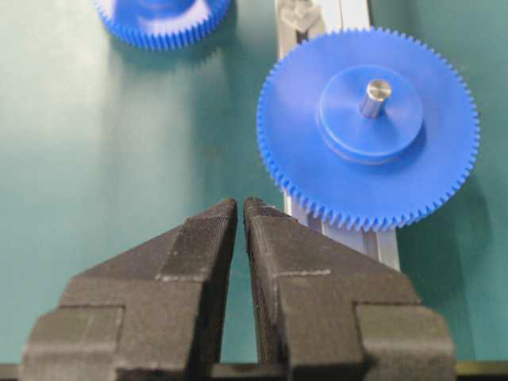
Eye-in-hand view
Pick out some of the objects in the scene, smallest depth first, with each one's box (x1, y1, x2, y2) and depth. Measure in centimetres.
1. metal shaft: [360, 79, 391, 118]; 25.3 cm
2. blue plastic gear: [257, 29, 479, 231]; 26.9 cm
3. aluminum rail: [275, 0, 400, 271]; 32.8 cm
4. blue plastic gear: [94, 0, 230, 51]; 34.9 cm

